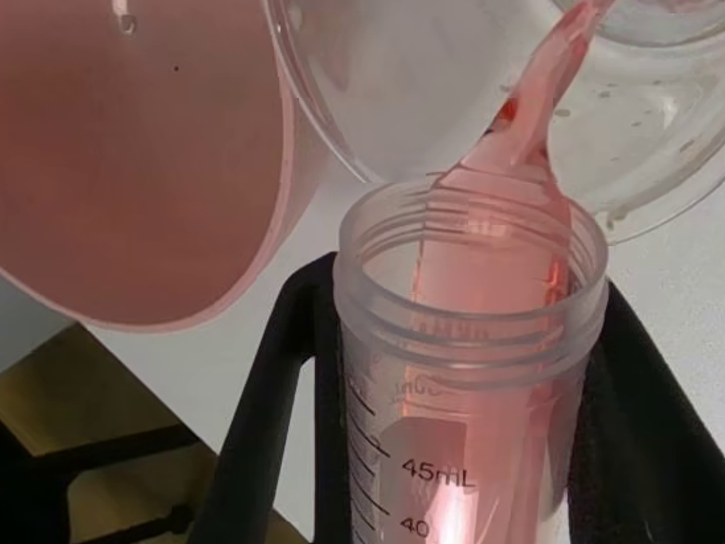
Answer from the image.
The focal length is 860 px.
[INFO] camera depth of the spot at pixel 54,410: 74.6 inches.
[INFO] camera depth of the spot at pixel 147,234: 10.7 inches.
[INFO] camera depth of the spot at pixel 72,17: 11.0 inches.
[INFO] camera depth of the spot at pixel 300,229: 12.0 inches.
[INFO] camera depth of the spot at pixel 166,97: 11.3 inches.
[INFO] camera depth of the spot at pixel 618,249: 9.7 inches.
